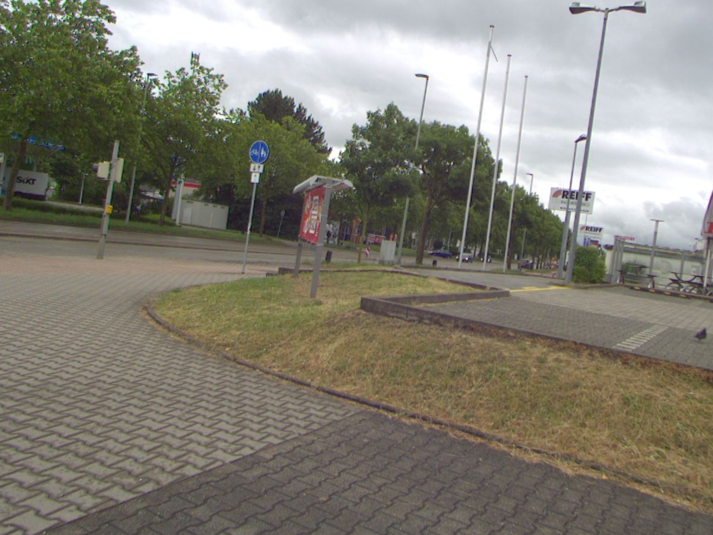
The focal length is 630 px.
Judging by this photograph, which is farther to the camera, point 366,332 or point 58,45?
point 58,45

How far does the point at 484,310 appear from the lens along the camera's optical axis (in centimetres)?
847

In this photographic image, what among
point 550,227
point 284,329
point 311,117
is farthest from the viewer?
point 311,117

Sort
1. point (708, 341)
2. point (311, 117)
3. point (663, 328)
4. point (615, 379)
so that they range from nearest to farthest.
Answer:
point (615, 379) < point (708, 341) < point (663, 328) < point (311, 117)

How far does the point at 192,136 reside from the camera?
43.5m

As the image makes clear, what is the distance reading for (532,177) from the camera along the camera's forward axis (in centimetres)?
6628

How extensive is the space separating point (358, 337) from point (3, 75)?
38636 mm

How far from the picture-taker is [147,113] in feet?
147

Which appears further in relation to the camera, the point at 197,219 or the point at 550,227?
the point at 197,219

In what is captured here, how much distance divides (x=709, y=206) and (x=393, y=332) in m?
22.5

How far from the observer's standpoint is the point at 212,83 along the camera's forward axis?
47.1 meters

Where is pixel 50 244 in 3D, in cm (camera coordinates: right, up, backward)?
(-1032, 78, -2185)

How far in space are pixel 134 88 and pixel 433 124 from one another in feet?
56.5

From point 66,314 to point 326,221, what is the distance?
3.39 m

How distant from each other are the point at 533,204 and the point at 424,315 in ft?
189

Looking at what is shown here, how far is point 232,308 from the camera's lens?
8.36 m

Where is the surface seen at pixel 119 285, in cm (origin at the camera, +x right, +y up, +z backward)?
(-406, -30, -1106)

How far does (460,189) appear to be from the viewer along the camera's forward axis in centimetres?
3660

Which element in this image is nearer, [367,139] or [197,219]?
[367,139]

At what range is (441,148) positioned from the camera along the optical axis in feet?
112

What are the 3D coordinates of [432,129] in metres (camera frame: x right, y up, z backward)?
(4.57, 7.94, -37.18)

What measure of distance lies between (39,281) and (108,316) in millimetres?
3338

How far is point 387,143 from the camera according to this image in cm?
3063
